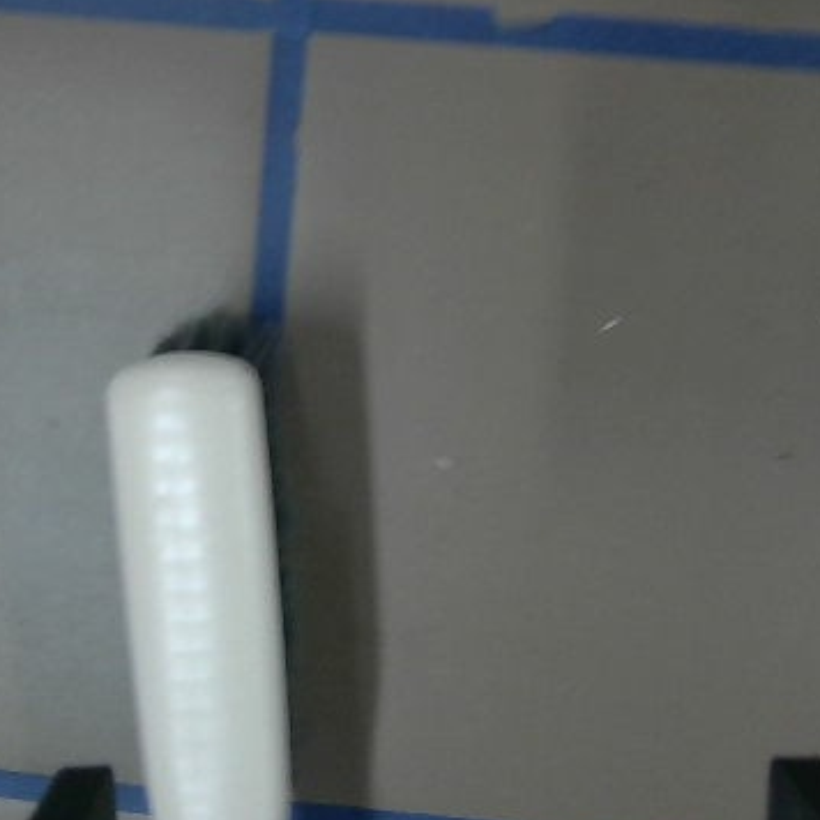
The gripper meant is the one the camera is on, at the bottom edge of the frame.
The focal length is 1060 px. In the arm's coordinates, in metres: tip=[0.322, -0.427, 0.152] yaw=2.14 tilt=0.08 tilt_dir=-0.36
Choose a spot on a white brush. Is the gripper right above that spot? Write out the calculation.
White brush: at (187, 424)
Going straight down, the gripper lands at: (434, 521)
Gap right in the picture ≈ -0.059 m
Gap up in the picture ≈ 0.040 m
Picture right, in the arm's axes = (cos(yaw), sin(yaw)) = (cos(2.14), sin(2.14)) = (-0.539, 0.842)
Picture up, in the arm's axes = (-sin(yaw), cos(yaw)) = (-0.842, -0.539)
Move = gap right · picture right + gap up · picture up = -0.059 · (-0.539, 0.842) + 0.040 · (-0.842, -0.539) = (-0.002, -0.071) m
Goal = tip + move = (0.322, -0.427) + (-0.002, -0.071) = (0.320, -0.498) m
Distance to move = √((-0.002)² + (-0.071)²) = 0.071 m
Lined up (within 0.02 m)? 0.071 ≥ 0.02, so no
